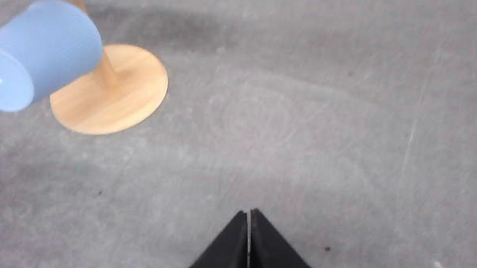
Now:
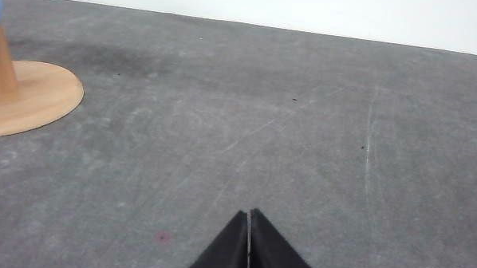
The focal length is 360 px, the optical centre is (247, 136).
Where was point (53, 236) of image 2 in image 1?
[170, 224]
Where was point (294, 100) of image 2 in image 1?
[350, 74]
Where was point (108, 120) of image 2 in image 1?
[191, 110]
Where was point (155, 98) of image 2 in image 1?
[225, 81]
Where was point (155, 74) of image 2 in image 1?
[223, 48]
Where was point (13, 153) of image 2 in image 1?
[130, 149]
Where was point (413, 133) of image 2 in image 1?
[460, 115]
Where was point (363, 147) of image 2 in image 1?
[407, 135]
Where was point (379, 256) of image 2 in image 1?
[396, 248]
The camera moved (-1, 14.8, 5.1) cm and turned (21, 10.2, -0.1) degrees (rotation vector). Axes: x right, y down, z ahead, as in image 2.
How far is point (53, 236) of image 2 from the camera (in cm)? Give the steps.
Match in image 1: (170, 224)
Lens distortion: small
With the camera's turn undone = (170, 224) rotated by (-21, -10.2, 0.1) degrees = (76, 398)
Disparity in y = 398 - 236 = 162 px
Pixels from centre = 398 - 136 = 262 px
Depth = (focal length · move down - pixels from centre · move ahead) / disparity = (360 · 14.8 - 262 · 5.1) / 162 = (5328 - 1336.2) / 162 = 3991.8 / 162 = 24.6 cm
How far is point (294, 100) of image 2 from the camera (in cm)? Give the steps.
Match in image 1: (350, 74)
Lens distortion: small
With the camera's turn undone = (350, 74) rotated by (-21, -10.2, 0.1) degrees = (283, 208)
Disparity in y = 208 - 100 = 108 px
Pixels from centre = 208 - 136 = 72 px
Depth = (focal length · move down - pixels from centre · move ahead) / disparity = (360 · 14.8 - 72 · 5.1) / 108 = (5328 - 367.2) / 108 = 4960.8 / 108 = 45.9 cm
